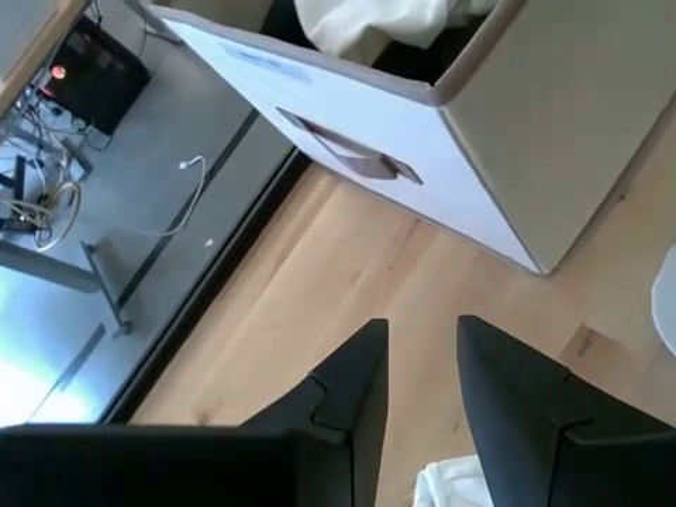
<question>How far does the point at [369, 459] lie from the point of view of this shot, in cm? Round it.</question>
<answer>approx. 7 cm</answer>
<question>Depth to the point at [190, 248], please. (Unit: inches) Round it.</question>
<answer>approx. 75 in</answer>
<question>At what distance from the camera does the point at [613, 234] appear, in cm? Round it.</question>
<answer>approx. 30 cm</answer>
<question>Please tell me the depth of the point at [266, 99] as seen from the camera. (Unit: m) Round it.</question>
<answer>approx. 0.35 m</answer>
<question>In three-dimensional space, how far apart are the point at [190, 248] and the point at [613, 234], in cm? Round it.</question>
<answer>approx. 178 cm</answer>
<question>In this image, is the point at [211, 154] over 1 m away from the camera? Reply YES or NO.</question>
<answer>YES</answer>
